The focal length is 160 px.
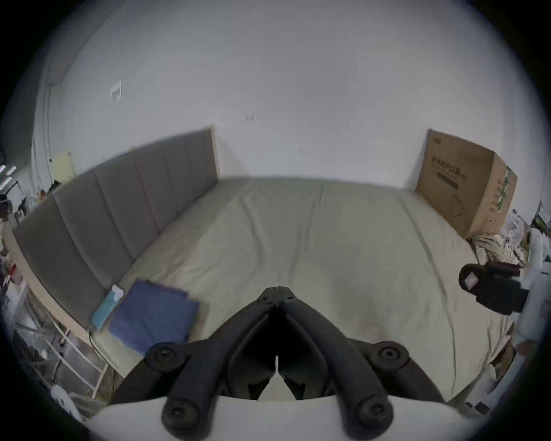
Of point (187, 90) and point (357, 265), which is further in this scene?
point (187, 90)

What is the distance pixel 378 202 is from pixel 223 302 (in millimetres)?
827

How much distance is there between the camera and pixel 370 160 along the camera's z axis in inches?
35.96

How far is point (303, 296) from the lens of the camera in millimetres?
352

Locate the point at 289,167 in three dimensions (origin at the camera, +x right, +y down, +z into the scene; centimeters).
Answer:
(8.7, -35.1, 103.2)

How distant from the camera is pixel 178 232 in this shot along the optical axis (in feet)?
1.85

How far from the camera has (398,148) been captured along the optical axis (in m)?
0.82

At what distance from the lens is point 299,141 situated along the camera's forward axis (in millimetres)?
930

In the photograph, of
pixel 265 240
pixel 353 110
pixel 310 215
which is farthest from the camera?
pixel 353 110

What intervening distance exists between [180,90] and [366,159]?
1366mm

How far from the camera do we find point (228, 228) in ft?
1.90

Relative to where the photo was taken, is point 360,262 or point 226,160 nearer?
point 360,262

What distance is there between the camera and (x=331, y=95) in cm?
73.6

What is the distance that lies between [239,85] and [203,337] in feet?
3.89

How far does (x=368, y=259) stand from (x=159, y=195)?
779 millimetres

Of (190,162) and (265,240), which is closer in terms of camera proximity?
(265,240)

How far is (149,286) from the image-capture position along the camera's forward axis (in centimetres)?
33.4

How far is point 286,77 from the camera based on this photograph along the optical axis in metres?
0.71

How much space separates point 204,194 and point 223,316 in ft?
2.33

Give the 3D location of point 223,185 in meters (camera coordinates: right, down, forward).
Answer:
(-0.316, -0.216, 0.950)

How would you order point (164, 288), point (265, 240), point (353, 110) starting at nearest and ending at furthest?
point (164, 288)
point (265, 240)
point (353, 110)

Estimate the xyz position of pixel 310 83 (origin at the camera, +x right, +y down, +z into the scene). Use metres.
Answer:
(0.198, -0.801, 0.711)

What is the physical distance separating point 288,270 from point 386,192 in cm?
85.7
